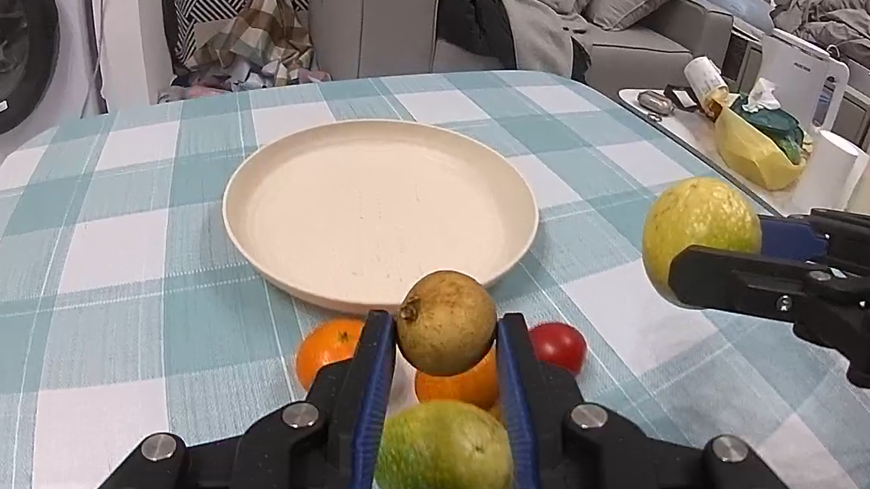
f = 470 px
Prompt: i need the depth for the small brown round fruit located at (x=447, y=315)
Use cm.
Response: 11.6

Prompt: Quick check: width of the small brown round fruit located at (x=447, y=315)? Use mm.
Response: 26

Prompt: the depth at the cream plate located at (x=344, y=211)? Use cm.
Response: 30.6

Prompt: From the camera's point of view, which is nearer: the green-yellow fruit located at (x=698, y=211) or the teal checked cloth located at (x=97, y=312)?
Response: green-yellow fruit

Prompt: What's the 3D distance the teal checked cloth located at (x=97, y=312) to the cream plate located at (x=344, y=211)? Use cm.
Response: 17.3

